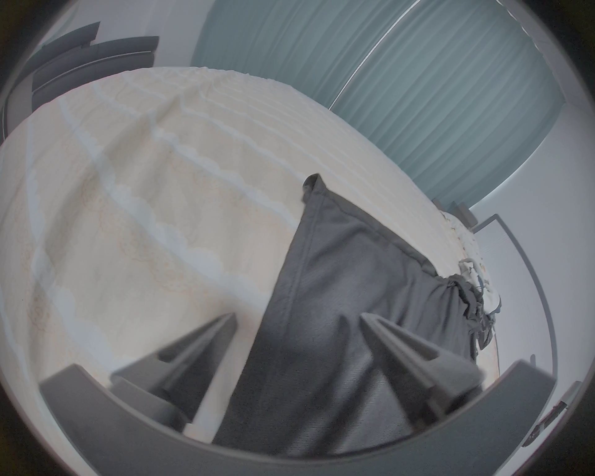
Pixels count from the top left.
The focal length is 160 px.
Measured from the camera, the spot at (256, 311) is 89 millimeters away.
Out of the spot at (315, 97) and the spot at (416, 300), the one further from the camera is the spot at (315, 97).
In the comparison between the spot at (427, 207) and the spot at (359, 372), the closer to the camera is the spot at (359, 372).
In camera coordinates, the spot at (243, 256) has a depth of 104 millimeters.
